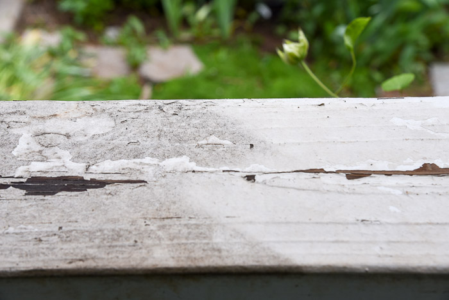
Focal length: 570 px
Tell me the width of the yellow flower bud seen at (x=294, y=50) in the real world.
Approximately 24 mm
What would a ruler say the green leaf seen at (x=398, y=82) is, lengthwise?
Approximately 31 mm
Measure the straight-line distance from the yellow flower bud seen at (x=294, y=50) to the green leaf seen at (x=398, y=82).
Approximately 95 mm
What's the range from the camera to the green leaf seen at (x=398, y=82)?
Approximately 501 mm
